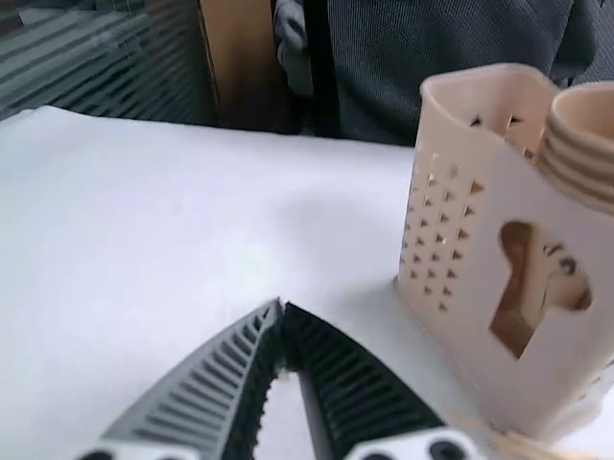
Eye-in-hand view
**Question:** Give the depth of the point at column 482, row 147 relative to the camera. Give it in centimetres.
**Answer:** 18.3 cm or so.

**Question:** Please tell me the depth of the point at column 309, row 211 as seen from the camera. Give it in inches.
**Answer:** Looks like 13.8 in.

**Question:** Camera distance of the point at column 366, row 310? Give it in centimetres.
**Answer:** Around 28.3 cm.

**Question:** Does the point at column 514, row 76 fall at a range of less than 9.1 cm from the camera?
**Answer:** no

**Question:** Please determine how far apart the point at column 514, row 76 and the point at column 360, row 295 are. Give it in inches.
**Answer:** It's about 6.2 in.

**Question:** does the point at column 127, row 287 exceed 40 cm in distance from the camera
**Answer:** no

